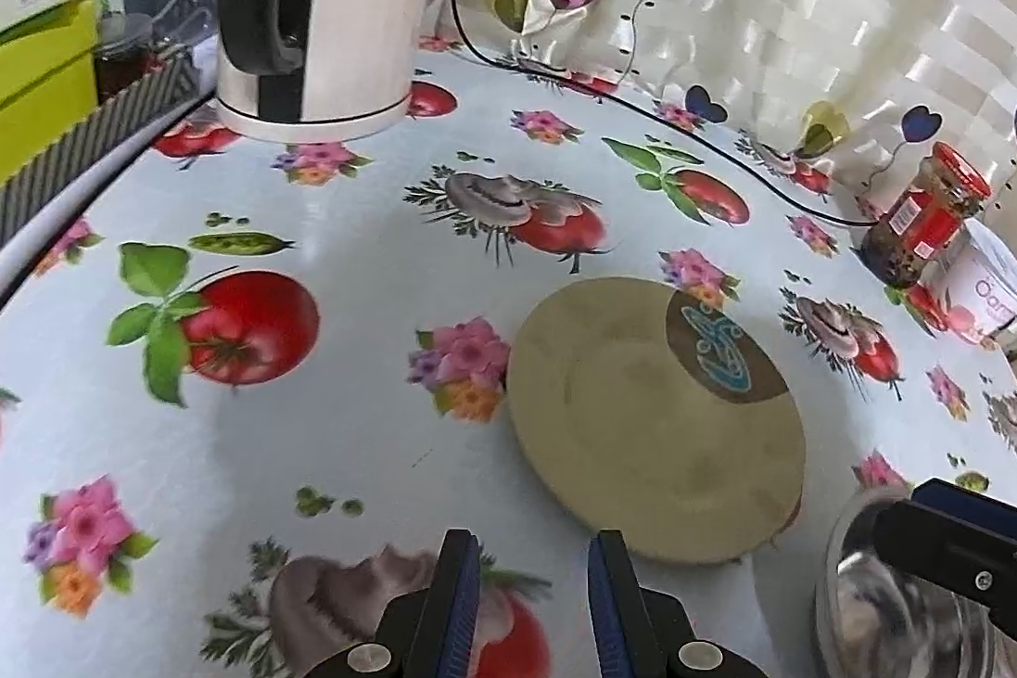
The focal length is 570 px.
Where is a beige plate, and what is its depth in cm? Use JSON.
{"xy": [650, 411], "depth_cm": 26.2}
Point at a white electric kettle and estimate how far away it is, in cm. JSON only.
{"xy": [299, 26], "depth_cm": 25.1}
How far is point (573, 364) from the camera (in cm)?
25.4
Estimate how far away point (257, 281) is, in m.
0.247
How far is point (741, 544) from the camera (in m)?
0.222
